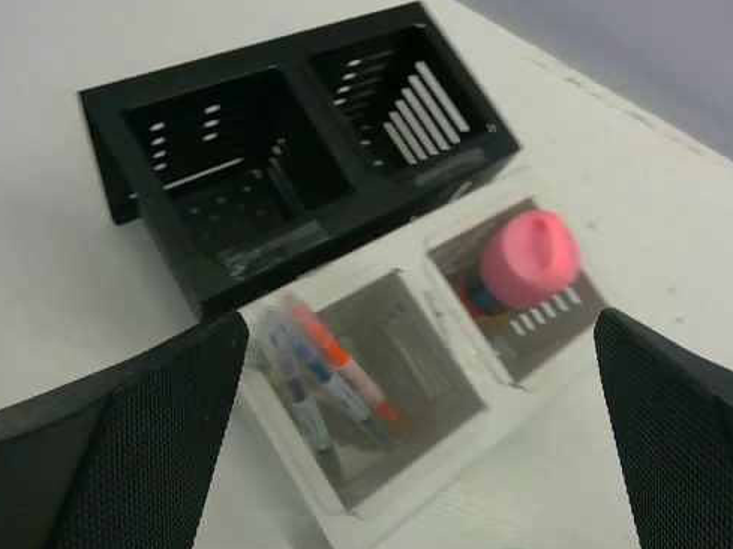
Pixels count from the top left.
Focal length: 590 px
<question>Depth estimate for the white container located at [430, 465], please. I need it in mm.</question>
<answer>237 millimetres.</answer>
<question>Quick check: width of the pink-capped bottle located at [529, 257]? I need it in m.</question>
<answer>0.040 metres.</answer>
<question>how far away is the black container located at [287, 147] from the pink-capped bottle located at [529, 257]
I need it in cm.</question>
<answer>14.6 centimetres.</answer>
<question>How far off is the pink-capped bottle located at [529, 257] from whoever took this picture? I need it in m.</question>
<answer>0.272 metres.</answer>
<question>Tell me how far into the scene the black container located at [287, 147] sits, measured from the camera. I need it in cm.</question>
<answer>31.7 centimetres.</answer>
